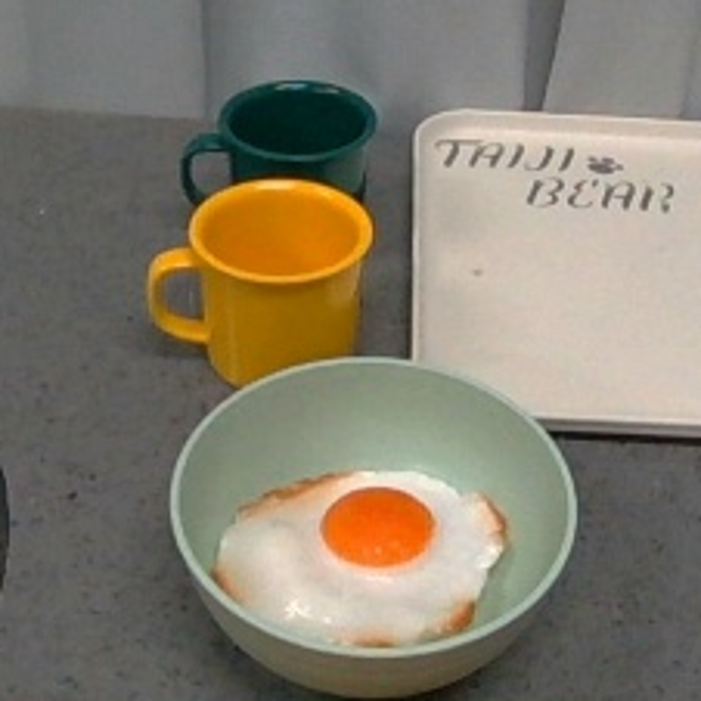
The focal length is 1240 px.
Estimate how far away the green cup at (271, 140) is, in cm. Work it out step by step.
Physical size: about 9.0 cm
Opposite edges: (186, 144), (369, 137)
Apparent size = sqrt((369 - 186)^2 + (144 - 137)^2) = 183 px
Depth = focal length * physical size / apparent size = 1240 * 9.0 / 183 = 61.0 cm
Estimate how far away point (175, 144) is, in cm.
72.6
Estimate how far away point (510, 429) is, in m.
0.451
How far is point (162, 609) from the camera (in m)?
0.438
